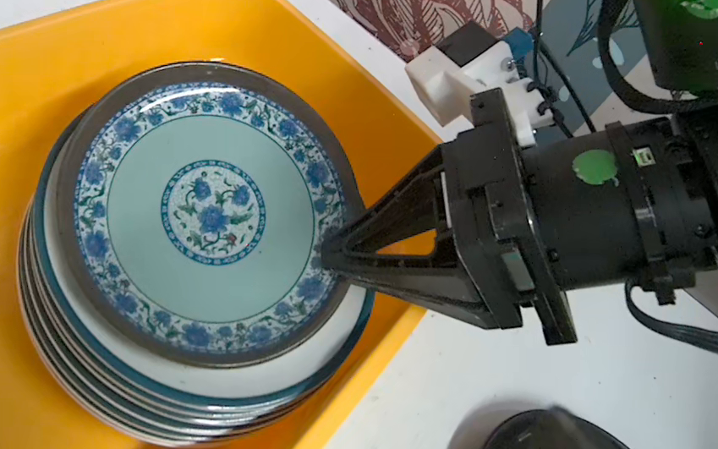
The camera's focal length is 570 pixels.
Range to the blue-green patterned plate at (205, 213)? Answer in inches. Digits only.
11.6
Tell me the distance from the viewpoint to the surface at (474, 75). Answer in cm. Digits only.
30.3
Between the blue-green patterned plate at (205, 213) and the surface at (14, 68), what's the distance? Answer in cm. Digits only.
13.5
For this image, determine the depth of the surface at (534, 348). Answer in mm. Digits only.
424
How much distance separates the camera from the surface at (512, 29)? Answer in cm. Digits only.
52.9
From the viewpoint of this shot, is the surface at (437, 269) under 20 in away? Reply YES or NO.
YES.
